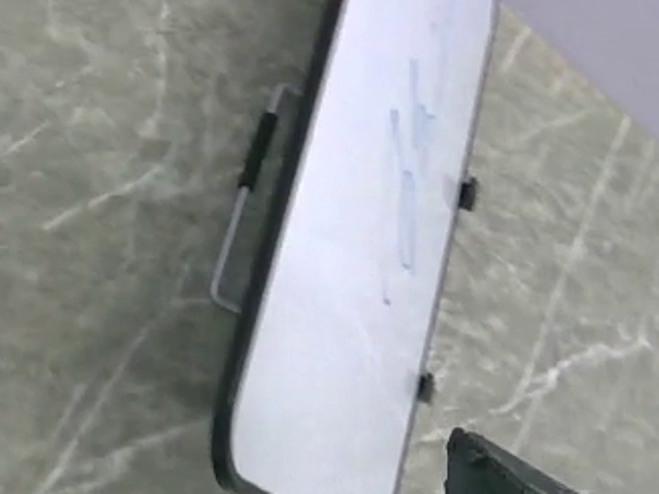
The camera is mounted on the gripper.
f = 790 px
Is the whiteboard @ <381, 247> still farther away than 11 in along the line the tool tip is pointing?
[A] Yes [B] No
[B]
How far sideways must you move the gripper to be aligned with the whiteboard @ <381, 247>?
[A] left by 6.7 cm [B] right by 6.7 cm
[B]
